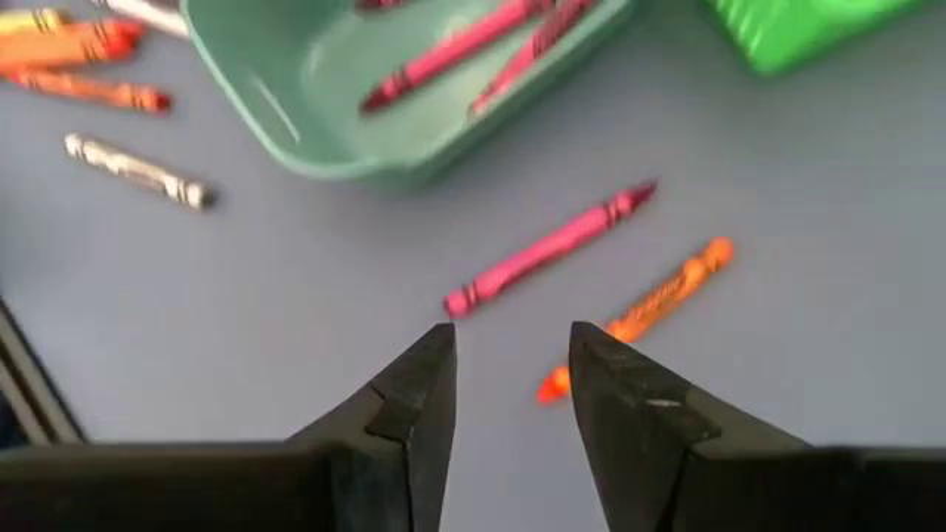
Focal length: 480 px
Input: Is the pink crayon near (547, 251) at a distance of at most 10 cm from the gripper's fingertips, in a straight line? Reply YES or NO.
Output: YES
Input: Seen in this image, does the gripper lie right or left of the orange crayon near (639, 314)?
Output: left
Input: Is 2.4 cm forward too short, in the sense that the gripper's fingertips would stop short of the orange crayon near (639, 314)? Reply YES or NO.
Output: YES
